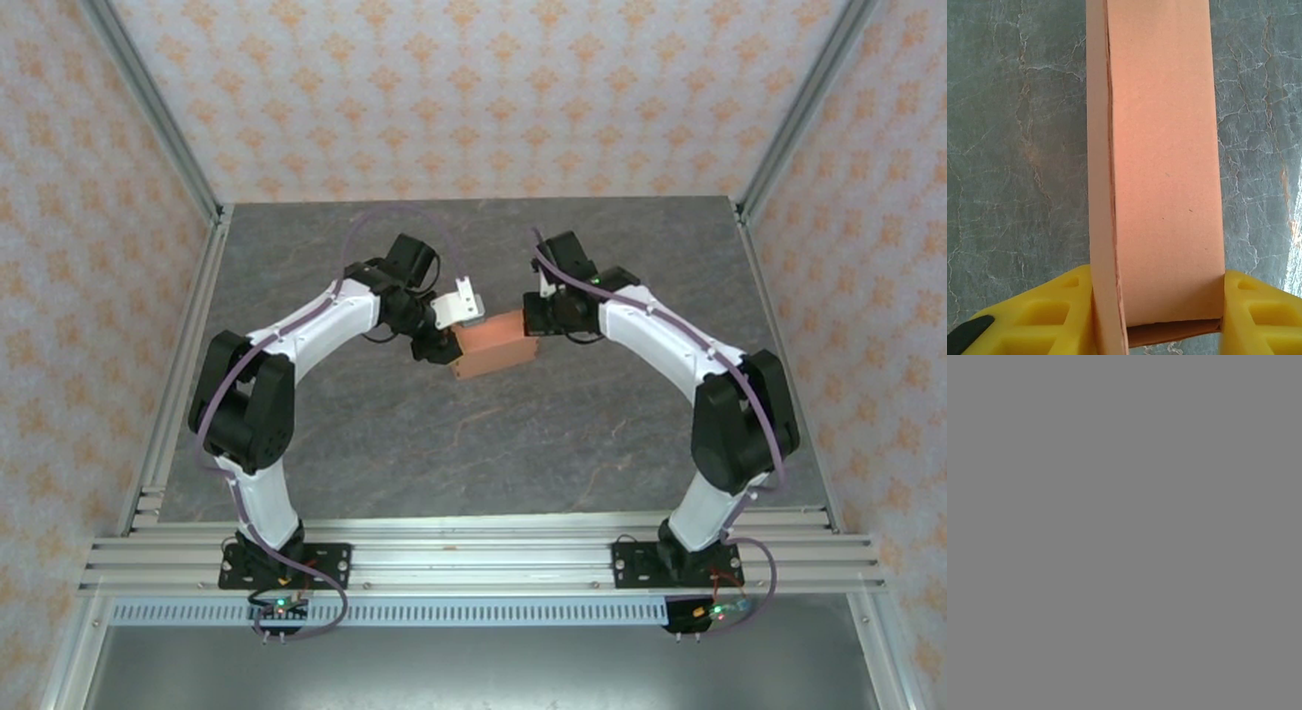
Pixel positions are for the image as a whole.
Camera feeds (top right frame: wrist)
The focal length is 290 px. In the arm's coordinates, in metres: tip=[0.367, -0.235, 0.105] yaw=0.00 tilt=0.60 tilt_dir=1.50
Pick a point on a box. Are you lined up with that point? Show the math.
Box: at (1162, 148)
Where the gripper would land, going straight down: (1157, 285)
Error right in the picture: about 0.001 m
Error up in the picture: about 0.041 m
Picture right, in the arm's axes = (cos(yaw), sin(yaw)) = (cos(0.00), sin(0.00)) = (1.000, 0.000)
Picture up, in the arm's axes = (-sin(yaw), cos(yaw)) = (0.000, 1.000)
Move = error right * picture right + error up * picture up = 0.001 * (1.000, 0.000) + 0.041 * (0.000, 1.000) = (0.001, 0.041) m
Target = tip + move = (0.367, -0.235) + (0.001, 0.041) = (0.368, -0.194) m
Distance to move = sqrt(0.001^2 + 0.041^2) = 0.041 m
Lined up (within 0.02 m)? 0.041 >= 0.02, so no
